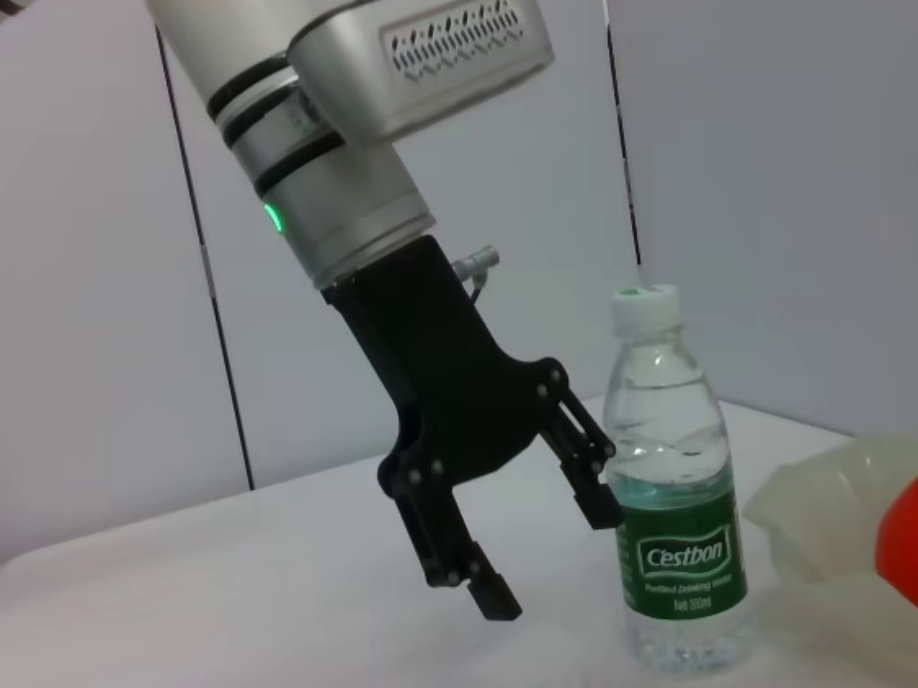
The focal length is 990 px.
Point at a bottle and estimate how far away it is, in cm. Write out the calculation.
Pixel: (678, 509)
Edge pixels: (612, 488), (732, 473)
Apparent size = √((732 − 612)² + (488 − 473)²) = 121 px
Real size ≈ 5.6 cm
Depth = focal length × real size / apparent size = 990 × 5.6 / 121 = 45.8 cm
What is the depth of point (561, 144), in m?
0.954
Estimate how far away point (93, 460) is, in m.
0.826
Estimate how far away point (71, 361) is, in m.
0.812
